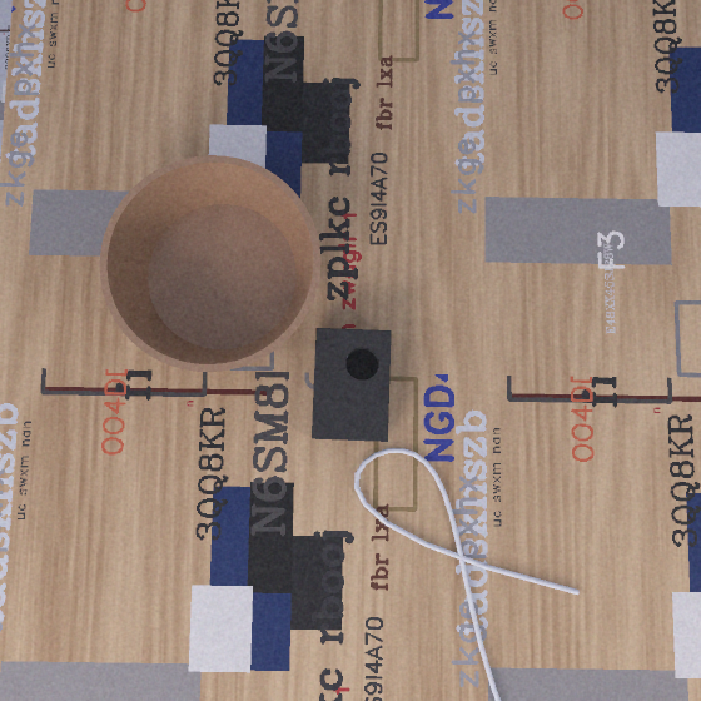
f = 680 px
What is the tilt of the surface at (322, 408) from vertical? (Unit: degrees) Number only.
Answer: 90
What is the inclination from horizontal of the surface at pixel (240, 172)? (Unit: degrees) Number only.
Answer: 75
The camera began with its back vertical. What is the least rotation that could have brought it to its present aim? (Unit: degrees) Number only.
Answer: 84
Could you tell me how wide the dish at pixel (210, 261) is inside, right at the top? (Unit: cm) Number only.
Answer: 13
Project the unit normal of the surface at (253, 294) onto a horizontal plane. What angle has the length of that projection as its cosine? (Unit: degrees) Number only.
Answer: 90
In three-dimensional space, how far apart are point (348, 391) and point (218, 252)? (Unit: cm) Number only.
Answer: 13
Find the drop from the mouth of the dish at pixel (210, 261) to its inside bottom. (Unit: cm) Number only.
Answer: 4
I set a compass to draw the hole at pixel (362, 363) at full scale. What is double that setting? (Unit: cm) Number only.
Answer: 2
